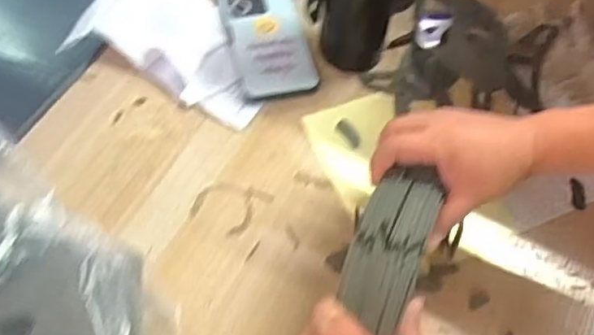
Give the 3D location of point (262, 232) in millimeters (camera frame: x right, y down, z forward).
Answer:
(-33, 61, 566)

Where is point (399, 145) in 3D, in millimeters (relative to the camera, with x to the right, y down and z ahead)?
(78, -16, 457)

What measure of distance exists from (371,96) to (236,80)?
14.7cm

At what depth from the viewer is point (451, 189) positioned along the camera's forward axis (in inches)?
17.95

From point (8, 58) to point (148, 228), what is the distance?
52.9 cm

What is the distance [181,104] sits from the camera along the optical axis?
0.63 metres

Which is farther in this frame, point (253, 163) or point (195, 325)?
point (253, 163)

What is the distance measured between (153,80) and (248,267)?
244 millimetres

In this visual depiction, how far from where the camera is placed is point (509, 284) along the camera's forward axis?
1.795 feet

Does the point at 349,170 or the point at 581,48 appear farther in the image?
the point at 581,48

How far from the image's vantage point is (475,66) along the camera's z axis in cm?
63.1

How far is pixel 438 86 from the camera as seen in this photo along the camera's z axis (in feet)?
2.11

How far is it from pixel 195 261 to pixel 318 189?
137 mm

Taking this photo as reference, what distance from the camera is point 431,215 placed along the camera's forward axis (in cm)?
46.1

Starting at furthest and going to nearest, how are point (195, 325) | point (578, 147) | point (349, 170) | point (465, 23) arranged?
point (465, 23)
point (349, 170)
point (195, 325)
point (578, 147)

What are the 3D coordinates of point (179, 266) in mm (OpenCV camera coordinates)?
(-108, 90, 551)

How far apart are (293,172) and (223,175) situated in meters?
0.07

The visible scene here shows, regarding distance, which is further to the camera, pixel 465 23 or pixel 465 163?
pixel 465 23

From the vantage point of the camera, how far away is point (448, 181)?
0.46m

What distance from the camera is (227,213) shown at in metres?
0.58

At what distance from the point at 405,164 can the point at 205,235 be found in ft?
0.69

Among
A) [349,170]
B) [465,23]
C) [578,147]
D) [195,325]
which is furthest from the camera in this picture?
[465,23]

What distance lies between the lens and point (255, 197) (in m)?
0.58
